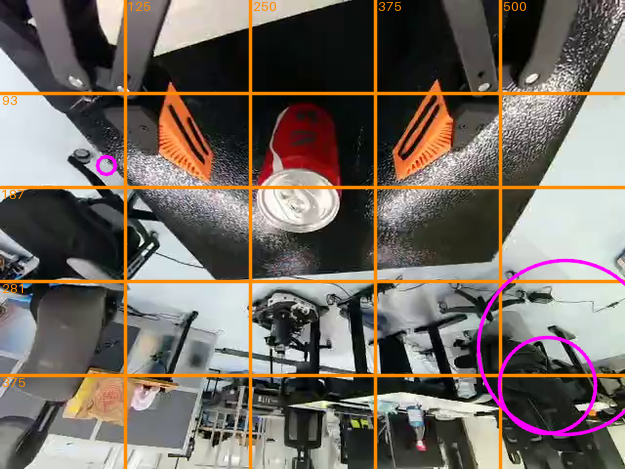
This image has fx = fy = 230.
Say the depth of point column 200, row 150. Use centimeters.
16.4 cm
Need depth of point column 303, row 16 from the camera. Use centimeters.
16.0 cm
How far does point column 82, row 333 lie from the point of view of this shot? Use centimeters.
94.7 cm
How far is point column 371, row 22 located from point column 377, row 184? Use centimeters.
14.5 cm
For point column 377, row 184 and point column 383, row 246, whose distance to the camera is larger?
point column 383, row 246
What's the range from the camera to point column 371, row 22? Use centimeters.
16.1 cm
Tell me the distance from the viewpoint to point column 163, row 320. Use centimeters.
295.5 cm
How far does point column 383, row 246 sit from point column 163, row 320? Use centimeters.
345.1 cm
